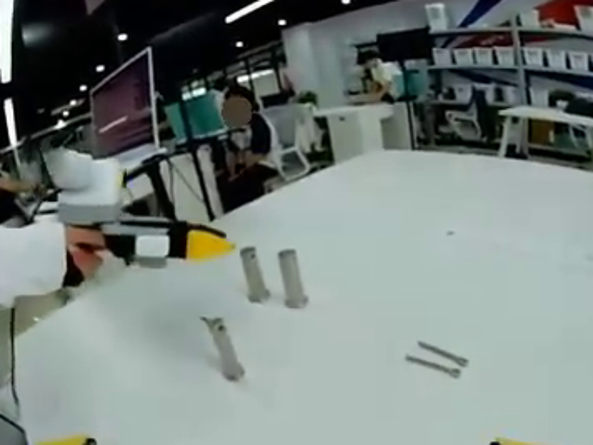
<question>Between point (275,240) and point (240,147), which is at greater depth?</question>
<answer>point (240,147)</answer>
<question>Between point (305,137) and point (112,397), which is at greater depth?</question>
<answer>point (305,137)</answer>
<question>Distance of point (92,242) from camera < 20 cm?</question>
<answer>no</answer>
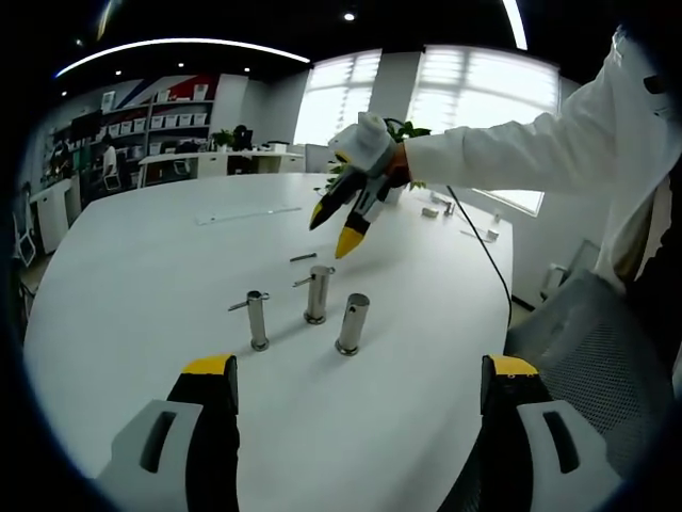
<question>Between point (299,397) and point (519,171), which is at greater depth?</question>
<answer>point (519,171)</answer>
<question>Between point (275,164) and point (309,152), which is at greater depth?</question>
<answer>point (275,164)</answer>
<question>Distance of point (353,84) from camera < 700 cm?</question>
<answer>yes</answer>
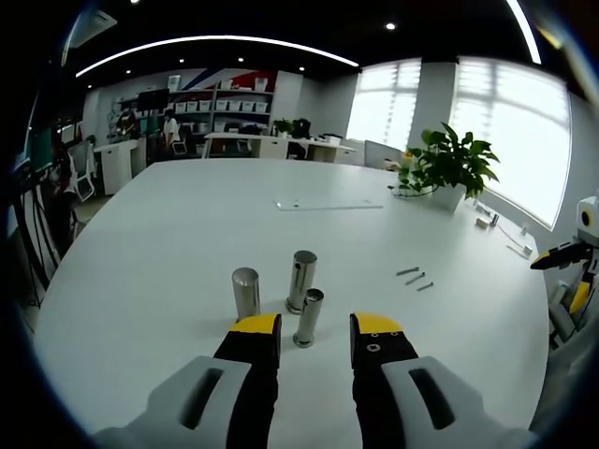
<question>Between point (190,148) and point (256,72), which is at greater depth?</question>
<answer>point (256,72)</answer>
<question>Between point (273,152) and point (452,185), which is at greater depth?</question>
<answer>point (273,152)</answer>
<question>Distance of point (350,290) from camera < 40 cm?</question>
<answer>yes</answer>
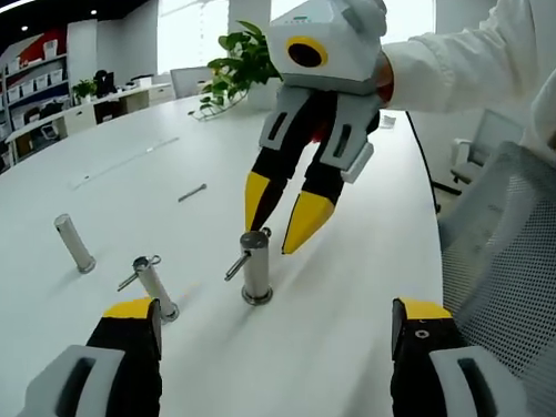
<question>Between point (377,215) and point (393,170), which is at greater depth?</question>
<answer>point (393,170)</answer>
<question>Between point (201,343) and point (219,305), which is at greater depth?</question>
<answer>point (219,305)</answer>
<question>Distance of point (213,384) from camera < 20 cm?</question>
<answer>yes</answer>
